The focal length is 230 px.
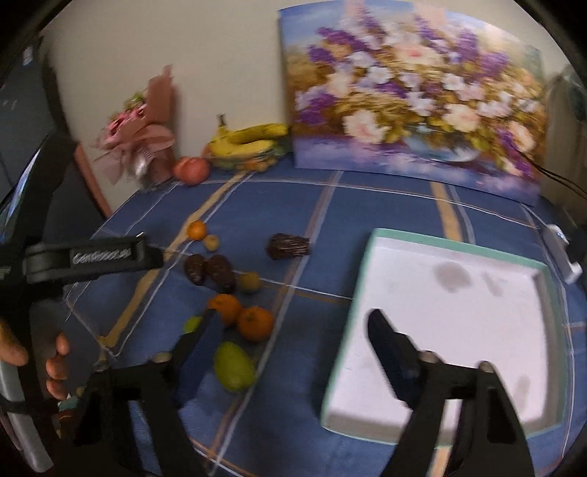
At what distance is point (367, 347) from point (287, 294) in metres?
0.110

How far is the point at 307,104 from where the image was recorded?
0.390m

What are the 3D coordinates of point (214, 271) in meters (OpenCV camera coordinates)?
(-0.099, 0.025, 0.275)

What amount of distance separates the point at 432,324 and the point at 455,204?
0.796 feet

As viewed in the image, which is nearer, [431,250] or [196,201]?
[431,250]

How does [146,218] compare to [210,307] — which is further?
[146,218]

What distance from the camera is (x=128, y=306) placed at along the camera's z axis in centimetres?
28.1

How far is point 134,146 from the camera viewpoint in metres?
0.417

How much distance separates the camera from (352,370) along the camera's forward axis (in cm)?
18.6

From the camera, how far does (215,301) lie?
0.234m

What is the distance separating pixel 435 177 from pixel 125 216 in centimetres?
77.8

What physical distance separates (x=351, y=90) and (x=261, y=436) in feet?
1.760

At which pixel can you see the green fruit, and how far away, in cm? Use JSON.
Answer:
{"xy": [234, 366], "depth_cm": 17.9}

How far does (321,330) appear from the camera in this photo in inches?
8.83

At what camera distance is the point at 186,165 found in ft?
1.642

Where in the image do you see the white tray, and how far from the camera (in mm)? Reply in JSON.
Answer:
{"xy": [451, 293], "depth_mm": 216}

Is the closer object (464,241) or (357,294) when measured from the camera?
(357,294)

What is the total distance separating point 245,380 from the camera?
0.572 feet

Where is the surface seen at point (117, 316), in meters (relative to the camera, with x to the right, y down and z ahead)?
(-0.279, 0.103, 0.270)
